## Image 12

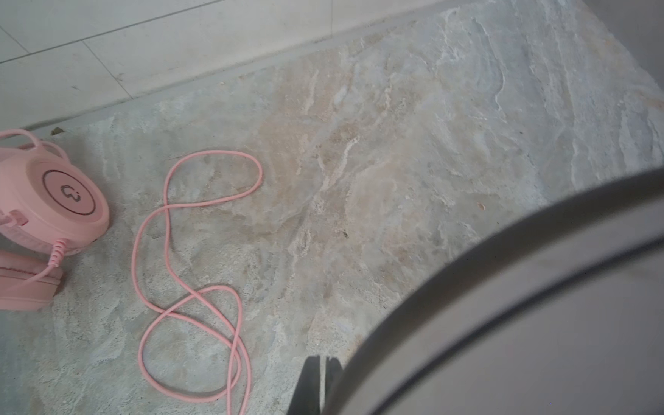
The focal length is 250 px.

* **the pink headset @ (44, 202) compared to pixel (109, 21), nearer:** The pink headset @ (44, 202).
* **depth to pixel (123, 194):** 12.6 in.
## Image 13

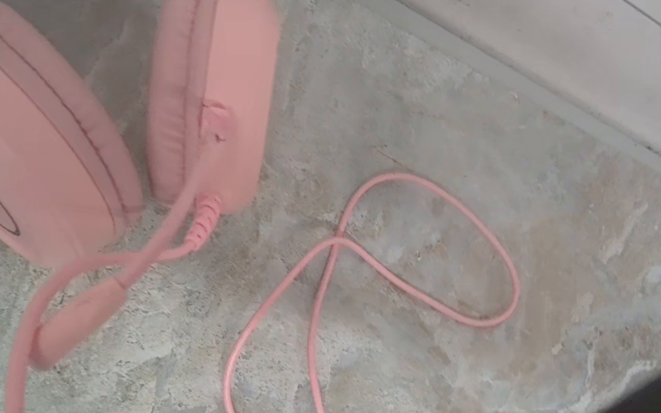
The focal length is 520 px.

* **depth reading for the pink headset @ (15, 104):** 7.0 in.
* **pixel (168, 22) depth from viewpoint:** 8.5 in.
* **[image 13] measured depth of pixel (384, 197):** 13.2 in.
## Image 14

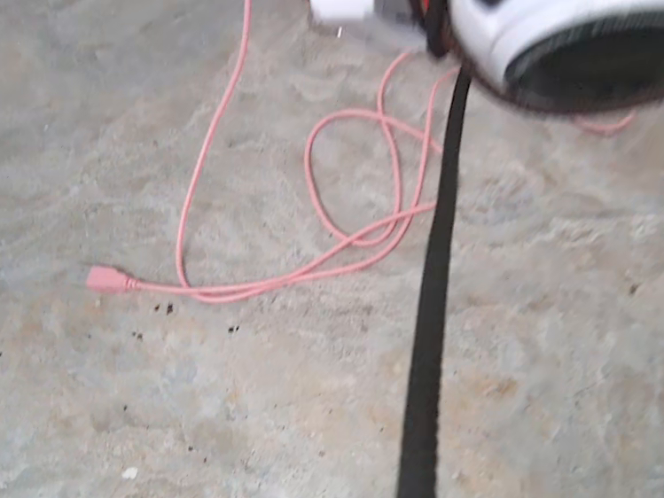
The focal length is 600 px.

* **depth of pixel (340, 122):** 19.1 in.
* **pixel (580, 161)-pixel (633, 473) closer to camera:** Pixel (633, 473).
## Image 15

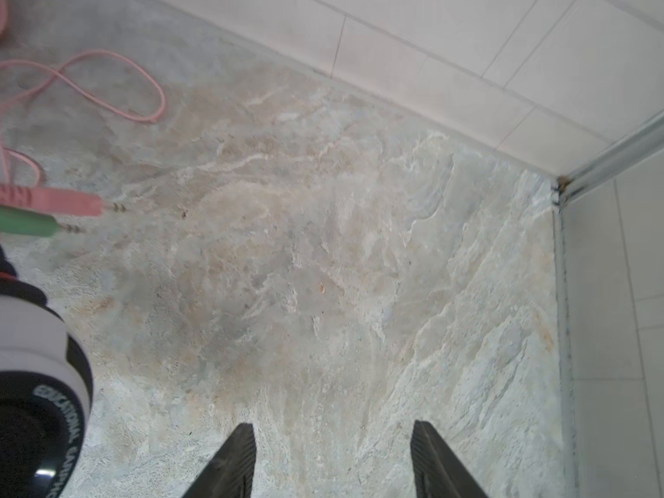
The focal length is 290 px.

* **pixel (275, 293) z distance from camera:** 13.0 in.
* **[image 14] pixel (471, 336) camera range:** 15.5 in.
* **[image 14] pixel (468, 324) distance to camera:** 15.7 in.
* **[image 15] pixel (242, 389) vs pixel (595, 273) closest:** Pixel (242, 389).
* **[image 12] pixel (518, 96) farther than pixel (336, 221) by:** 2.9 in.
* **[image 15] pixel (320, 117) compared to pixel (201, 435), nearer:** Pixel (201, 435).
